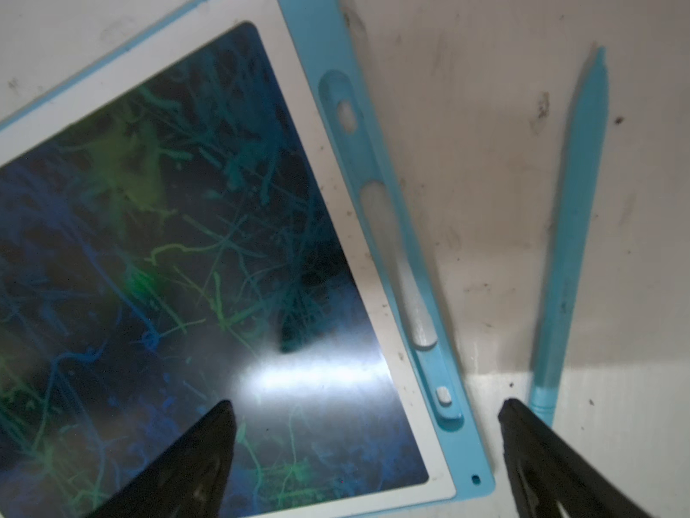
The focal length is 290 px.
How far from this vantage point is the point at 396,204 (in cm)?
9.4

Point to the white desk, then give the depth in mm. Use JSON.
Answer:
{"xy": [683, 269], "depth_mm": 86}

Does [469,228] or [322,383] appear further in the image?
[322,383]

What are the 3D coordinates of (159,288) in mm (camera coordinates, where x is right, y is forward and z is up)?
(-71, 115, -11)

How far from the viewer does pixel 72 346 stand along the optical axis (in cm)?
12.9

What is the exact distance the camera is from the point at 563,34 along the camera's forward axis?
0.076 metres

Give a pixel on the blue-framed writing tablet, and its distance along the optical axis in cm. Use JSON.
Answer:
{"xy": [315, 45], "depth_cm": 8.6}

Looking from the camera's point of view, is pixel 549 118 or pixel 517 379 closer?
pixel 549 118

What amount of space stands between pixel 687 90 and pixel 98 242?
19.5cm

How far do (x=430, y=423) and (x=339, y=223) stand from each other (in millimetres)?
81

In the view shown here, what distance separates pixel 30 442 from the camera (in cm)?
14.7

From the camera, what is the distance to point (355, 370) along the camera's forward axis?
111mm

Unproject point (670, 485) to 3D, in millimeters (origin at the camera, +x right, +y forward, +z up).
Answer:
(124, 104, -80)

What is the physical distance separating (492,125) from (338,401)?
10.6 centimetres

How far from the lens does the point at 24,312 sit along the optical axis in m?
0.128

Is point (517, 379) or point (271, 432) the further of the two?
point (271, 432)

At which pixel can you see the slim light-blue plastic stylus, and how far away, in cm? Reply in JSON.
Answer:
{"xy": [571, 233], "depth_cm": 8.7}

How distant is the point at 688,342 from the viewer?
0.297 feet

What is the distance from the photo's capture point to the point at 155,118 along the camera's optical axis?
0.324 ft
